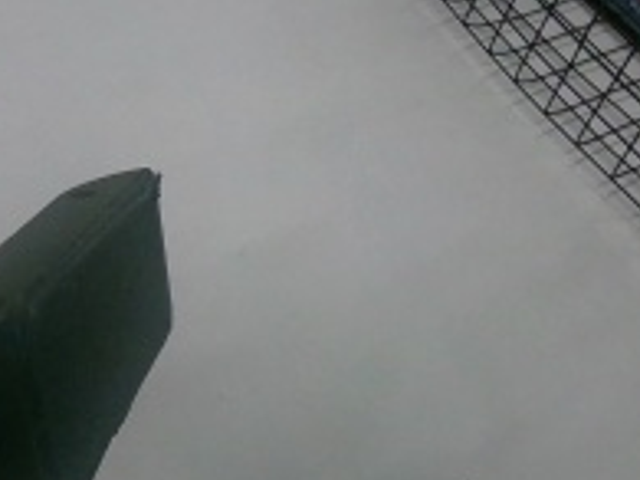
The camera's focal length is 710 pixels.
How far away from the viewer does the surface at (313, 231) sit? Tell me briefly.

Maybe 18.1 centimeters.

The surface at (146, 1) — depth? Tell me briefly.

Depth: 22.7 centimeters.

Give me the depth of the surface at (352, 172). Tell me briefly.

Roughly 19.3 centimeters from the viewpoint.

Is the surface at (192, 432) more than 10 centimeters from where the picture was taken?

Yes

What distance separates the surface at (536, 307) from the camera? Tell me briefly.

Estimated at 17.2 centimeters.

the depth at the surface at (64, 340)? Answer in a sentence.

The depth is 7.6 centimeters.

